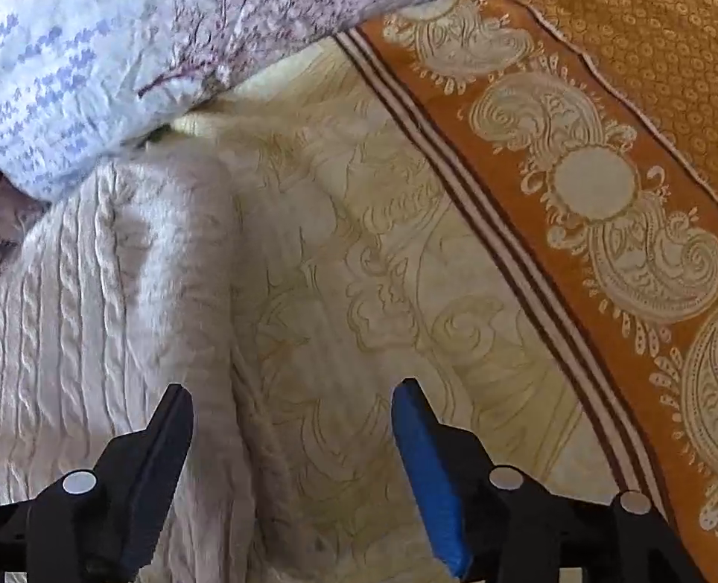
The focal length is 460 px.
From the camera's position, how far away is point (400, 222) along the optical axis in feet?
0.612

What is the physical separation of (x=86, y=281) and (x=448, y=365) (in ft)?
0.489

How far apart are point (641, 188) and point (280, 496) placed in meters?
0.183

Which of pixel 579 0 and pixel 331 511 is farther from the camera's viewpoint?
pixel 579 0

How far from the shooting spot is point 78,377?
15.2 centimetres

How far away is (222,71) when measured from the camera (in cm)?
23.4

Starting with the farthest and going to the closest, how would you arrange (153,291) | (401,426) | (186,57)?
(186,57) > (153,291) > (401,426)

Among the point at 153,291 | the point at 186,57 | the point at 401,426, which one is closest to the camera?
the point at 401,426

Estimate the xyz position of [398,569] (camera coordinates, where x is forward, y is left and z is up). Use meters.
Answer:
(0.132, -0.016, -0.092)

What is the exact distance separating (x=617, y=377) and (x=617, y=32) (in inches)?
7.19

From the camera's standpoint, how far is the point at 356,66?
8.95 inches

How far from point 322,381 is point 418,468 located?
0.077 meters

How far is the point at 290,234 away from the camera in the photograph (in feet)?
0.668

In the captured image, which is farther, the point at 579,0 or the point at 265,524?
the point at 579,0

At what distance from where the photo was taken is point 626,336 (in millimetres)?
139

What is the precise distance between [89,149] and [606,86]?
0.980 ft

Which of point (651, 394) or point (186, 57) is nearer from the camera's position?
point (651, 394)

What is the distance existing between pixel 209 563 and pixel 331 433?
0.063 m

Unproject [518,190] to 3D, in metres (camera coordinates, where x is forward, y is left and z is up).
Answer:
(0.176, -0.065, 0.040)

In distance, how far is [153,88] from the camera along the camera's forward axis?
8.91 inches

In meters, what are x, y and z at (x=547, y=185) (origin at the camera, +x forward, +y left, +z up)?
(0.172, -0.077, 0.042)

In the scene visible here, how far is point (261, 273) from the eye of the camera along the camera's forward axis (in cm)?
20.0

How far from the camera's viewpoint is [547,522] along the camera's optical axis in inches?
2.72
